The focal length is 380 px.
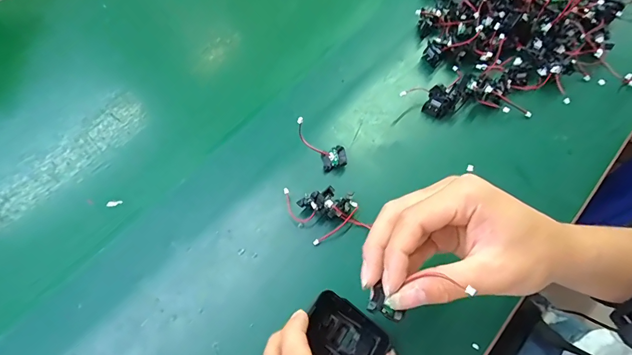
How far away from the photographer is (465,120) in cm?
39.5

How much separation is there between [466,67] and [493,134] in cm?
9.2

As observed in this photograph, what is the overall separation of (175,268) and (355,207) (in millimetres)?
166

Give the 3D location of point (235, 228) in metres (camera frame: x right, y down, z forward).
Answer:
(-0.073, 0.046, 0.345)

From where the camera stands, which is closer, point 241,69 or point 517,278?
point 517,278

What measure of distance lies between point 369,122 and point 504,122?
0.458 ft

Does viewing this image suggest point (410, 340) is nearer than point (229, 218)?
Yes

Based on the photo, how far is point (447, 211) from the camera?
0.22m

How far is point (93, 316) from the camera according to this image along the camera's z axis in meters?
0.31

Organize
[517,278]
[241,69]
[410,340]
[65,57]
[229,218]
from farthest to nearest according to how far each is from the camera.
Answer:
1. [241,69]
2. [65,57]
3. [229,218]
4. [410,340]
5. [517,278]

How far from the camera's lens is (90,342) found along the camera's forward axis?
0.30 meters

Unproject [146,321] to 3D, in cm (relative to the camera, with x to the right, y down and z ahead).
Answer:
(-13.9, 11.8, 31.0)

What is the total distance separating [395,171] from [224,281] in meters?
0.19

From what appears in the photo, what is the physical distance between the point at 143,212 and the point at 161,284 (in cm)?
7.4

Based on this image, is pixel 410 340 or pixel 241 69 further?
pixel 241 69

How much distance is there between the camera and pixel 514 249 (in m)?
0.22

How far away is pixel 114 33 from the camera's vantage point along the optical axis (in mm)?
854

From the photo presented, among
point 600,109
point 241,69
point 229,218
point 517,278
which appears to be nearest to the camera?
point 517,278

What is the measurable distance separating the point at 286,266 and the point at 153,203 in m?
0.14

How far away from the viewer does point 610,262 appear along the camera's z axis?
0.791ft

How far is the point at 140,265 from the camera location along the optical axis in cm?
33.3

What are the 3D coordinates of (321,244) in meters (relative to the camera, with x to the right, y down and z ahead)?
(0.005, 0.061, 0.341)

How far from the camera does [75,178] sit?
0.38 meters
